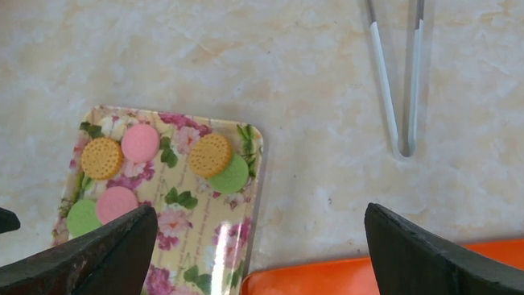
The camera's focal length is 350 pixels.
Q1. hey, in this photo is the orange cookie at (102,153) on the left or right side of the tray at (195,276)?
A1. left

Q2. is the pink cookie at (140,143) right of your jaws?
A2. No.

Q3. In the image, should the tray at (195,276) move up or down to reach the pink cookie at (140,143)?
A3. up

Q4. fingertips past the tray at (195,276) after moving the gripper 9 centimetres forward?
A4. Yes.

